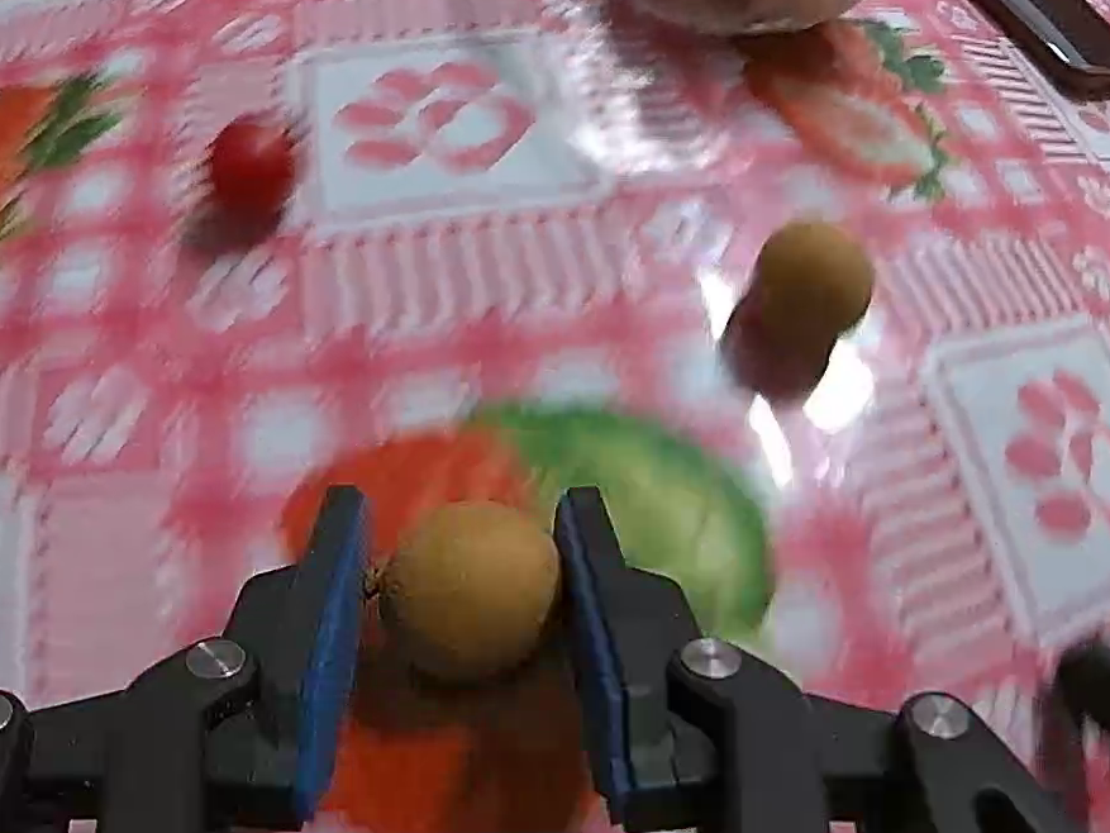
Set the gripper width for the cherry tomato at (249, 165): how wide is it? (Unit: centimetres) Format: JSON

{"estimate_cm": 2.0}

Planning a pinch grasp on the small tan round fruit at (467, 594): how wide is it? (Unit: centimetres) Format: JSON

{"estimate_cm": 2.3}

In the actual world, the cherry tomato at (249, 165) is how far from the small tan round fruit at (467, 594)? (Unit: centimetres) Format: JSON

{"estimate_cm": 9.9}

Could you estimate how far the cherry tomato at (249, 165) is from the camera? (Unit: centimetres) Format: JSON

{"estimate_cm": 15.5}

How far away does the small tan round fruit at (467, 594) sit from the point where this was shot? (Unit: centimetres) Format: JSON

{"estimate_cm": 9.9}

